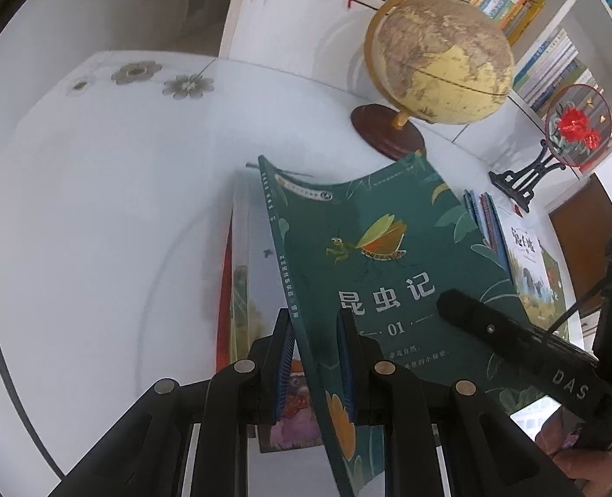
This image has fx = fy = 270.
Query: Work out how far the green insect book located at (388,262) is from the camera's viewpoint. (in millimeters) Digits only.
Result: 170
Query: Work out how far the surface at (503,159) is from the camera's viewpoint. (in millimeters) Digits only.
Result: 488
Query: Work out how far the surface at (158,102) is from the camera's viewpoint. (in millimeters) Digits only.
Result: 268
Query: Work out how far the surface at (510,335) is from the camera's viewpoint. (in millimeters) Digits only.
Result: 96
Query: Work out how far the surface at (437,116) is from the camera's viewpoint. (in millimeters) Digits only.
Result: 271
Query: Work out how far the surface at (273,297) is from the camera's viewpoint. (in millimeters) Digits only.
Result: 191
